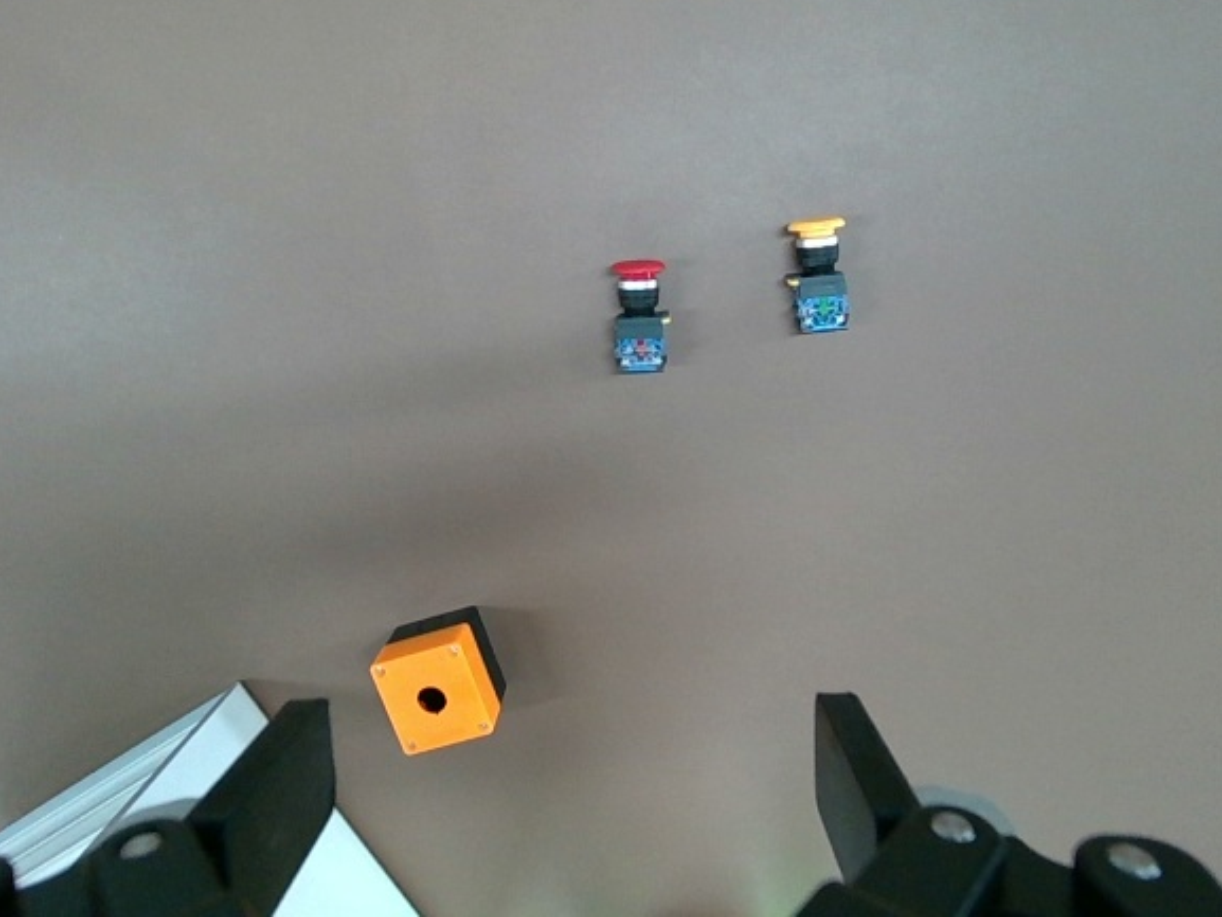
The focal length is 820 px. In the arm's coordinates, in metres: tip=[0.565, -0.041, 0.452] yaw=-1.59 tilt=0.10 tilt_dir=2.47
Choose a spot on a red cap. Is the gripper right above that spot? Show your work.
Red cap: at (630, 270)
Spot straight below the gripper: (642, 374)
Offset right in the image ≈ -0.007 m
Offset up in the image ≈ 0.077 m
Image right, in the arm's axes = (cos(yaw), sin(yaw)) = (cos(-1.59), sin(-1.59)) = (-0.019, -1.000)
Image up, in the arm's axes = (-sin(yaw), cos(yaw)) = (1.000, -0.019)
Move = offset right × image right + offset up × image up = -0.007 × (-0.019, -1.000) + 0.077 × (1.000, -0.019) = (0.077, 0.006) m
New position = tip + move = (0.565, -0.041) + (0.077, 0.006) = (0.642, -0.035) m
Distance to move = √(0.077² + 0.006²) = 0.077 m
Lined up (within 0.02 m)? 0.077 ≥ 0.02, so no
